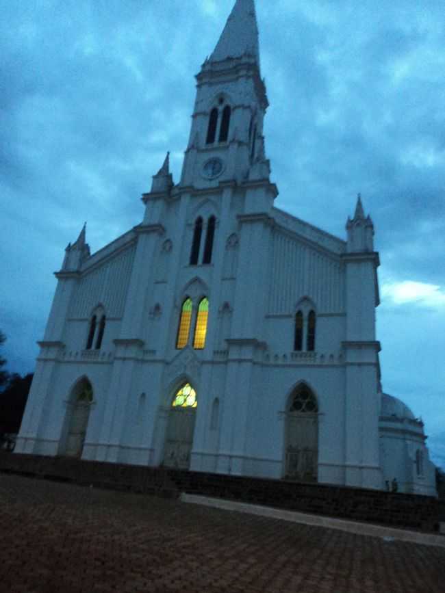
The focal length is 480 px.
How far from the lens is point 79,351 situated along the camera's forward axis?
29.5m

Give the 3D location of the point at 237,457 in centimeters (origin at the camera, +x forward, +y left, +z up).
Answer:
(2281, -73, -765)

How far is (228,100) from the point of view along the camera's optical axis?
33.4 meters

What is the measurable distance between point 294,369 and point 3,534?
18.5 m

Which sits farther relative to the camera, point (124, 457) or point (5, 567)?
point (124, 457)

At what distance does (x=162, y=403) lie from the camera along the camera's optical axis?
2623 cm

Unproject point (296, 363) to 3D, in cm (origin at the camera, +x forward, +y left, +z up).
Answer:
(2434, -375, -339)

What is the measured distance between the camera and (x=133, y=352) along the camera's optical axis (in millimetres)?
27172

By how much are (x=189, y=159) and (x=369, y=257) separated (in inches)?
559

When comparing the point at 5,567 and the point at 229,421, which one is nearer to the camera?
the point at 5,567

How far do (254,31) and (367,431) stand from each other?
3070cm

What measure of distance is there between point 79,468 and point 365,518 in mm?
12428

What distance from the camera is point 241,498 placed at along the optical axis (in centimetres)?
1802

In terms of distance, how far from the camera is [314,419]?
23.5 metres

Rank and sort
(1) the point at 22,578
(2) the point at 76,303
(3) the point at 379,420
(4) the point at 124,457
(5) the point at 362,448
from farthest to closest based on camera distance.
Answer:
(3) the point at 379,420 > (2) the point at 76,303 > (4) the point at 124,457 > (5) the point at 362,448 > (1) the point at 22,578

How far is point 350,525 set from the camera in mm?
12914

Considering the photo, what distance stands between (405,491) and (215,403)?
54.8ft

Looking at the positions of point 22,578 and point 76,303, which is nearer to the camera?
point 22,578

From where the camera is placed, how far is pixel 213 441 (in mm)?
24094

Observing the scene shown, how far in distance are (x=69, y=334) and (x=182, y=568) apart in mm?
25707

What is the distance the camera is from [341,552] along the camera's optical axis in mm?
9188

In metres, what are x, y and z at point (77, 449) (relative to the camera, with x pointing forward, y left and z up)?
(27.73, 8.33, -8.79)

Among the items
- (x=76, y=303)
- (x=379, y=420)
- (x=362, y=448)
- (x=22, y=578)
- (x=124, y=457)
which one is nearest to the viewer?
(x=22, y=578)
